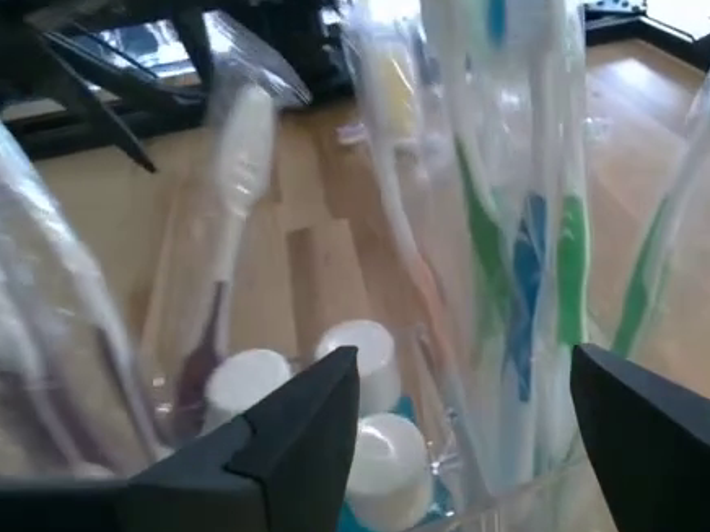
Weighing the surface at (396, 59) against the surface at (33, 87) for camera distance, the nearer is the surface at (396, 59).
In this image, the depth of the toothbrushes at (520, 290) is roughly 0.150 m.
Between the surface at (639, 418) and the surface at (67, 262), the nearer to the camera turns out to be the surface at (639, 418).
